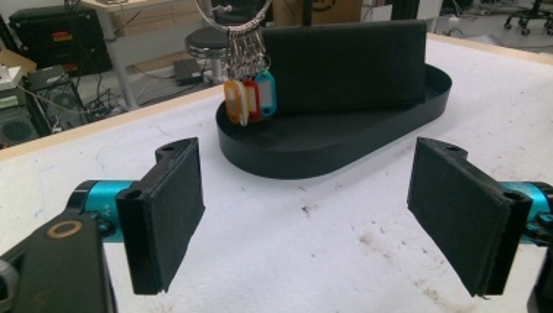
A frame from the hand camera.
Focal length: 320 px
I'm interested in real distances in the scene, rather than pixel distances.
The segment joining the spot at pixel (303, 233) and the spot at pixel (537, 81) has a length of 423 mm.
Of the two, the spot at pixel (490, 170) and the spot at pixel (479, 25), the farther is the spot at pixel (479, 25).
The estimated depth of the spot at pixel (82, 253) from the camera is 57 mm.
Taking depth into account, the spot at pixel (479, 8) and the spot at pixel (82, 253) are 4268 mm apart.
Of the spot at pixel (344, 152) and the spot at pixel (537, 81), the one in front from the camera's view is the spot at pixel (344, 152).
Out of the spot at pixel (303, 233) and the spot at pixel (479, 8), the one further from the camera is the spot at pixel (479, 8).
